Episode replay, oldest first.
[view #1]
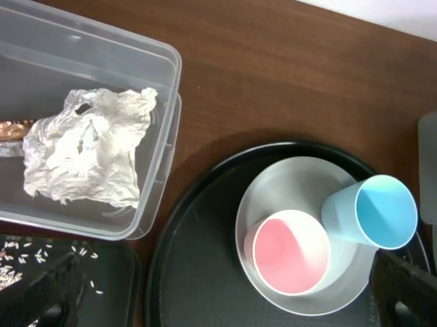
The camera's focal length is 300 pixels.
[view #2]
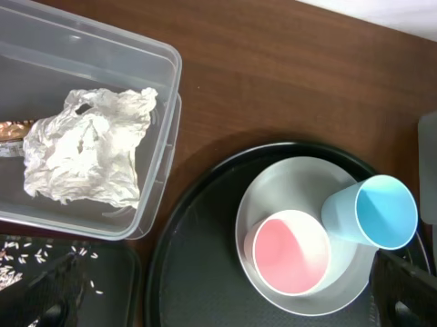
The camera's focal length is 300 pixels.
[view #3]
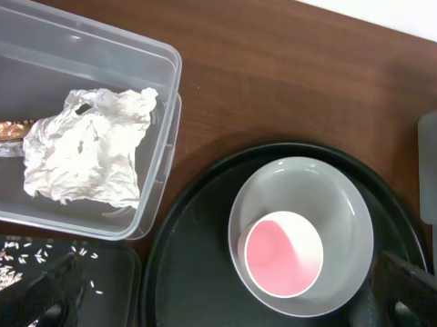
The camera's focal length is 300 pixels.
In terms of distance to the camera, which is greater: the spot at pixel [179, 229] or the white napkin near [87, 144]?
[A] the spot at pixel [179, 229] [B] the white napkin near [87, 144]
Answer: [A] the spot at pixel [179, 229]
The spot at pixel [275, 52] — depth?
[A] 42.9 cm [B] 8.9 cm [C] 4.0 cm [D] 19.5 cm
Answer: [A] 42.9 cm
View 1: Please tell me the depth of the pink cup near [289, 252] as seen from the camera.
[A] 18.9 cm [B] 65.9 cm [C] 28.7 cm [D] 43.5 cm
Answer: [C] 28.7 cm
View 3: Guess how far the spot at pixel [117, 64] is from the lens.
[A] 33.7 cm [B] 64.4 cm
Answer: [A] 33.7 cm
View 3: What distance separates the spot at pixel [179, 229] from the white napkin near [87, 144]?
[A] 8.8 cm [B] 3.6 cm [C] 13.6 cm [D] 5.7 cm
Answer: [C] 13.6 cm
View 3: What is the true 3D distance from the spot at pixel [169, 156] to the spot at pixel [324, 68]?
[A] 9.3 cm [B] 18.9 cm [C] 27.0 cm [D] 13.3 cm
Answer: [C] 27.0 cm
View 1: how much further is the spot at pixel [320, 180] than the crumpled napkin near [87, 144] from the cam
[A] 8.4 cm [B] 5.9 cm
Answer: [A] 8.4 cm
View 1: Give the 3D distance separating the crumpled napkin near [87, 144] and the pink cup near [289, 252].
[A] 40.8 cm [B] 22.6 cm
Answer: [B] 22.6 cm
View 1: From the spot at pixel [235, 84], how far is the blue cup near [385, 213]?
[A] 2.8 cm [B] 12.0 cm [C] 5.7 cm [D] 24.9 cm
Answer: [D] 24.9 cm
